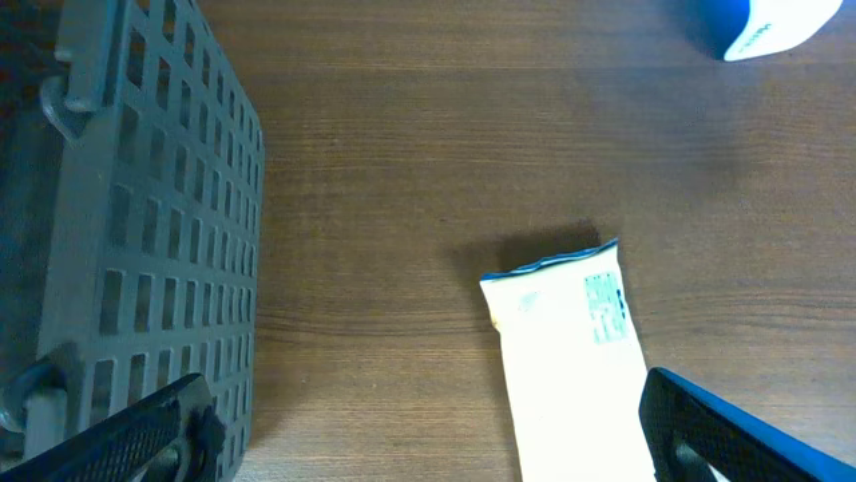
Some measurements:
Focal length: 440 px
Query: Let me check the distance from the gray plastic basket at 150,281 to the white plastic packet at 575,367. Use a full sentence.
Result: A string stretched from the gray plastic basket at 150,281 to the white plastic packet at 575,367 would measure 32.2 centimeters.
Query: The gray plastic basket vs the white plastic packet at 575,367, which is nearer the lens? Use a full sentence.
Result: Comparing how far the gray plastic basket and the white plastic packet at 575,367 are from the camera, the nearer is the gray plastic basket.
